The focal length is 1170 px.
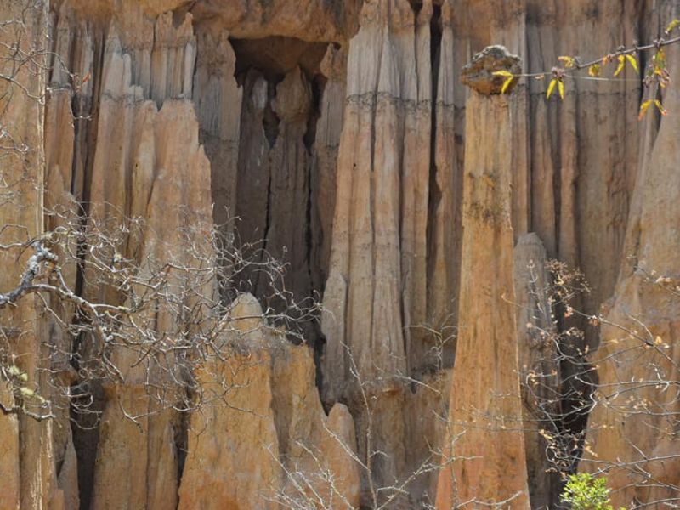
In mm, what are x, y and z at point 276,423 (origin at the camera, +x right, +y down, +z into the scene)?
(-1034, 2756, 19078)

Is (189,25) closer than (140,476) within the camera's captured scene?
No

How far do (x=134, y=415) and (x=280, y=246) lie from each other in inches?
245

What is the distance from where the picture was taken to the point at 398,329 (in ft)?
68.9

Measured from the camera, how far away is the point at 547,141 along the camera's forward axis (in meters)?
21.5

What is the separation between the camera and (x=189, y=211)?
21.4 meters

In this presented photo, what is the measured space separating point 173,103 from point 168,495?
7528 millimetres

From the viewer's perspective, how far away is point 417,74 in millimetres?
23031

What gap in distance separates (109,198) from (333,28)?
20.4ft

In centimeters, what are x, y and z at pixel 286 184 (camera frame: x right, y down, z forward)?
(-116, -153, 2516)

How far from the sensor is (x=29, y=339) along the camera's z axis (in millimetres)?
11414

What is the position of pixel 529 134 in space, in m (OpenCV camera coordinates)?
(3.49, -2.22, 21.55)

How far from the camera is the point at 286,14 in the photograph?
24266 mm

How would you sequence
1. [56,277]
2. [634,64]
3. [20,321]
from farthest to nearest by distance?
[20,321], [56,277], [634,64]

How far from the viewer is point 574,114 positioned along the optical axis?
21.6 m

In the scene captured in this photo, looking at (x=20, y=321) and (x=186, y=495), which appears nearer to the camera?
(x=20, y=321)

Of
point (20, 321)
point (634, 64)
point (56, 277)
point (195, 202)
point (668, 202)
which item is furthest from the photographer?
point (195, 202)

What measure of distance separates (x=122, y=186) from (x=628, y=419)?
10268 mm

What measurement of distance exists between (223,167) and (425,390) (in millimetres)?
6586

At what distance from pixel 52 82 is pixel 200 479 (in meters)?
8.47

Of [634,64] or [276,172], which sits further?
[276,172]

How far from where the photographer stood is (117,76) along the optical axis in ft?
74.3

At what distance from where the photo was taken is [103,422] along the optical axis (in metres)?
19.7
